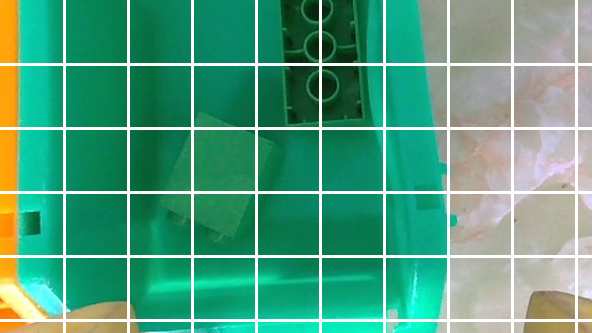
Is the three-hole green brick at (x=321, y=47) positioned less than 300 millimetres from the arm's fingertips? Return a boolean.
true
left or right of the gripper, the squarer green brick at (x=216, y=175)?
left
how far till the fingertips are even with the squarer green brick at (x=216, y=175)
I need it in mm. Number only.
88
